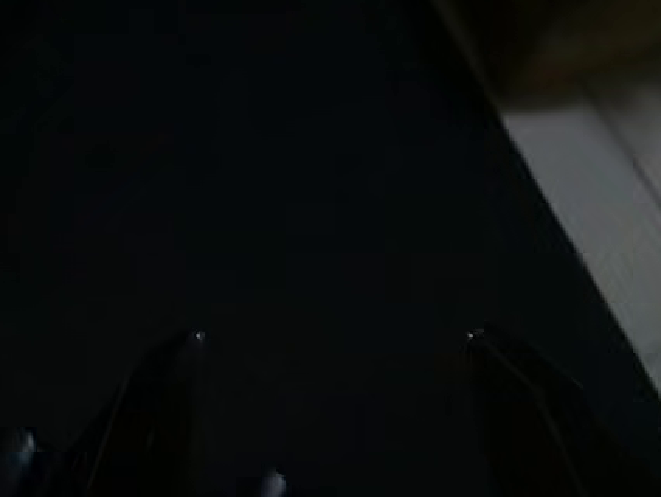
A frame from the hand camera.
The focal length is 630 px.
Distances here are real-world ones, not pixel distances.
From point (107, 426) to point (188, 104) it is 0.715m.
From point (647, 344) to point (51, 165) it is 0.704m.
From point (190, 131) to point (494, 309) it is 0.404m.
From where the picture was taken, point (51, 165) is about 0.750m away.
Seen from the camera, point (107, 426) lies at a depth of 0.082m.
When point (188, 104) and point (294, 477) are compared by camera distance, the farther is point (188, 104).
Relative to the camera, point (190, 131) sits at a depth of 0.748m.
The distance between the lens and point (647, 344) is 0.684m.
